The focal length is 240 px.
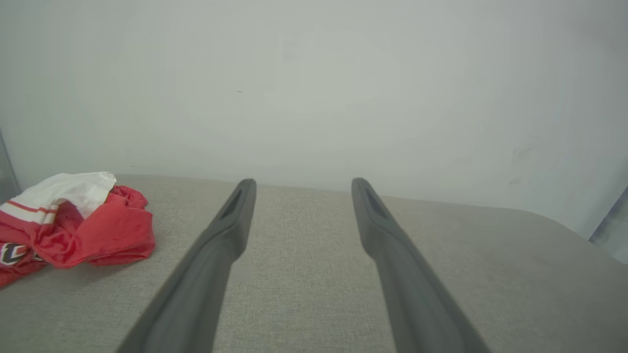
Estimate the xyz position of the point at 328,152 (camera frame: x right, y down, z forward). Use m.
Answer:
(0.044, -0.044, 0.648)

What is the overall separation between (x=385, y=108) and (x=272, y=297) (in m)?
0.521

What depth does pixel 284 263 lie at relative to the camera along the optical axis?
0.964 feet

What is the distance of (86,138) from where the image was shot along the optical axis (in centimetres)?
57.9

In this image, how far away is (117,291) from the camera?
23.0 centimetres

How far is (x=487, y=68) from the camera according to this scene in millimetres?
598

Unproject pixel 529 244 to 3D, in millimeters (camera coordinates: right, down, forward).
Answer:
(396, 139, 419)

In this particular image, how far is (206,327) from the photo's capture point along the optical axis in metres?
0.060

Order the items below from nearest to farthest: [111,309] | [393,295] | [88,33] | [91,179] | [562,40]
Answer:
[393,295] → [111,309] → [91,179] → [88,33] → [562,40]

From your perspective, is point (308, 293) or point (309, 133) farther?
point (309, 133)

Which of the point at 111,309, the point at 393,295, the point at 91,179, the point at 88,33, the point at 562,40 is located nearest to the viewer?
the point at 393,295

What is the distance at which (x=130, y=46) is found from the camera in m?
0.514

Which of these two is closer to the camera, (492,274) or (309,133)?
(492,274)

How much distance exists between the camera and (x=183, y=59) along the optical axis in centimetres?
53.4

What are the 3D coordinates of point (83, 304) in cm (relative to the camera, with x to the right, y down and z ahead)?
(-21.6, 12.9, 21.3)

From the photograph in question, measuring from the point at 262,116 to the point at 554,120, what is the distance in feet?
2.758

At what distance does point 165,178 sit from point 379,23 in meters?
0.570

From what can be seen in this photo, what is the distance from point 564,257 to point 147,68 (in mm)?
922

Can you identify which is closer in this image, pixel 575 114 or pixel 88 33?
pixel 88 33

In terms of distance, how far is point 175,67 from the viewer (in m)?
0.538

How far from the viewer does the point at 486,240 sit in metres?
0.409

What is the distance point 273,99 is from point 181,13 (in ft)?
0.856

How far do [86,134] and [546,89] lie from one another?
1.226 metres
